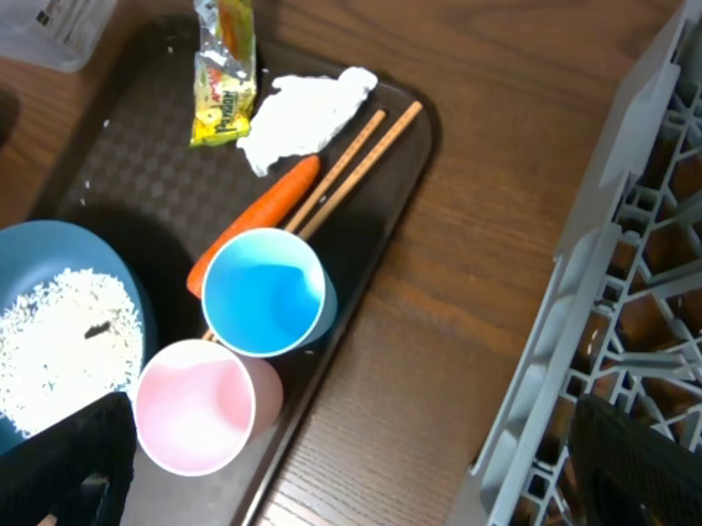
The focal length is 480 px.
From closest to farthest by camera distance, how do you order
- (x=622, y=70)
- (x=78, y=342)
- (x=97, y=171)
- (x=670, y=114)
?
(x=670, y=114)
(x=622, y=70)
(x=78, y=342)
(x=97, y=171)

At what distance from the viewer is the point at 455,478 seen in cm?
32.0

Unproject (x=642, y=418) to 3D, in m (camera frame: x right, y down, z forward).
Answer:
(0.180, 0.096, 0.288)

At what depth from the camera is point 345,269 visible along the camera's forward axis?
1.178 ft

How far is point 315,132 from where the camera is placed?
36.4cm

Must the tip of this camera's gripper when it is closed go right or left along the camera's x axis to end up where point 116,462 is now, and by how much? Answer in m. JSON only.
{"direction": "left", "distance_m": 0.047}

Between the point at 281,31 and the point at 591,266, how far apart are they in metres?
0.330

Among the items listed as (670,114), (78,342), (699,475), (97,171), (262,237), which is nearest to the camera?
(699,475)

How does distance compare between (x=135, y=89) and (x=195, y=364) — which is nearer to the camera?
(x=195, y=364)

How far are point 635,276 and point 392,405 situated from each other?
0.185m

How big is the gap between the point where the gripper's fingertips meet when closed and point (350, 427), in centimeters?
25.8

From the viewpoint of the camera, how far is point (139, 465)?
362 millimetres

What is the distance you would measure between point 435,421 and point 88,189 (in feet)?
1.150

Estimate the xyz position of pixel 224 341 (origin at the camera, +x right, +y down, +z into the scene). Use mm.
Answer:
(-74, 46, 278)

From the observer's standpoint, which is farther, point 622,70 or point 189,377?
point 622,70

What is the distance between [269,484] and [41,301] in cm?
24.2

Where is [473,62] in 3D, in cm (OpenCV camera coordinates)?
(9.8, -16.1, 37.6)

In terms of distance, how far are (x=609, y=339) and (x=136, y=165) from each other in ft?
1.291

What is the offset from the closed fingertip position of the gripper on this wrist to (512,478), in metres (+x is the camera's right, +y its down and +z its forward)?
(0.075, 0.068, 0.129)

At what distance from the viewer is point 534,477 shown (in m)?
0.298

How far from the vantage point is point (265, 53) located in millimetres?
410

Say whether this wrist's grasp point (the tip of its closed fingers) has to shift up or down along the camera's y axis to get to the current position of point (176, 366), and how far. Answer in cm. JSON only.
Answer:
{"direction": "down", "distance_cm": 2.9}

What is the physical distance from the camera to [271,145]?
37.5 cm

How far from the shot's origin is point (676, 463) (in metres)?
0.068

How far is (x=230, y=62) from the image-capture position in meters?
0.381

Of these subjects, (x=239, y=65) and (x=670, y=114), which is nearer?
(x=670, y=114)

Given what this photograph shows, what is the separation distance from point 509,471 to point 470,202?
0.195 m
